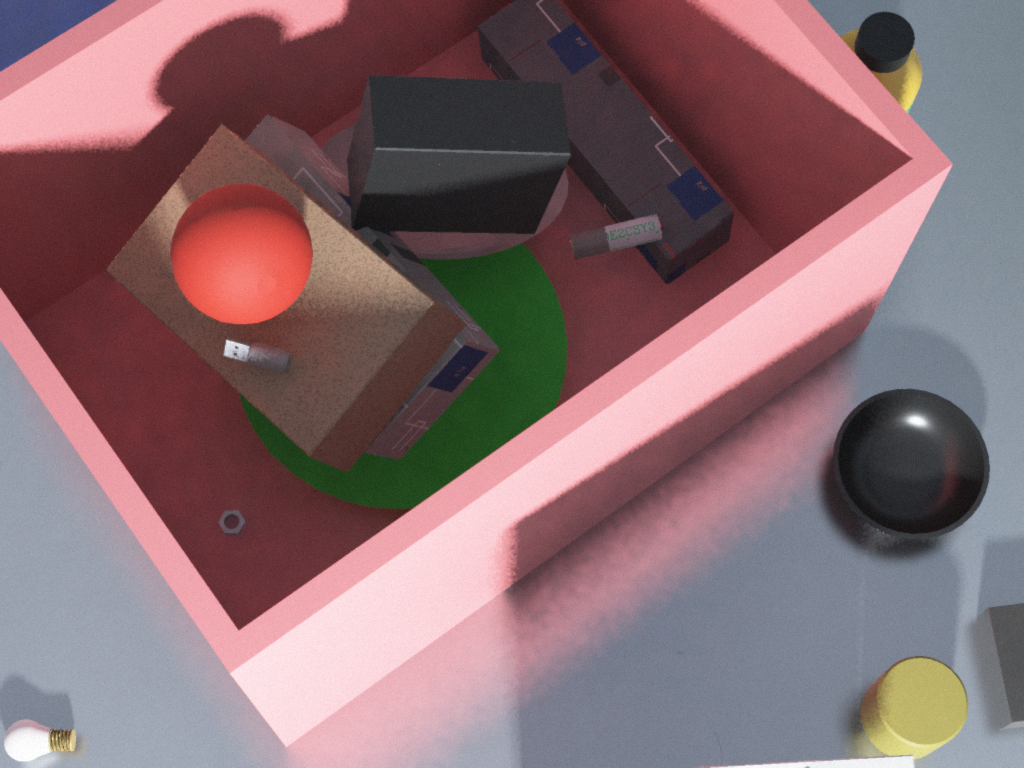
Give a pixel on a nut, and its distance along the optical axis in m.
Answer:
[230, 515], 1.033 m

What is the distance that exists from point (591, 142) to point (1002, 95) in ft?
0.849

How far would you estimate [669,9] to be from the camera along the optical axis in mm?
1011

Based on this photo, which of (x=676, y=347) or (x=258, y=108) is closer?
(x=676, y=347)

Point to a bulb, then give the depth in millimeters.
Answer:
(36, 740), 981 millimeters

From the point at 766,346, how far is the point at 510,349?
177 millimetres

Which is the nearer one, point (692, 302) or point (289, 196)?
point (289, 196)

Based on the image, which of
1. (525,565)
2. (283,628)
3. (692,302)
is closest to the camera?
(283,628)

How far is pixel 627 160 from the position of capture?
41.81 inches

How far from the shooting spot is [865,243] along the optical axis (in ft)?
2.921

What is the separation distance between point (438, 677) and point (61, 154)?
33.8 cm

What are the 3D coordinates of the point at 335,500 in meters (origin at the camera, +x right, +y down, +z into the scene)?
(-0.098, 0.064, 1.040)

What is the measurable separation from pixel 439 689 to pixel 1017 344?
38.3cm

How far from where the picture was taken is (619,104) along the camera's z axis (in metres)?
1.072

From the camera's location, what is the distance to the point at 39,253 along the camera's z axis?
3.345 feet

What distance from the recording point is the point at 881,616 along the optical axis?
102.4 cm

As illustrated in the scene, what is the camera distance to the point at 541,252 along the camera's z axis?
1089 millimetres

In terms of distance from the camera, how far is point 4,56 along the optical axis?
1.466 m

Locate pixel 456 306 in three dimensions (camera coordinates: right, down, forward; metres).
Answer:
(-0.029, -0.040, 0.967)
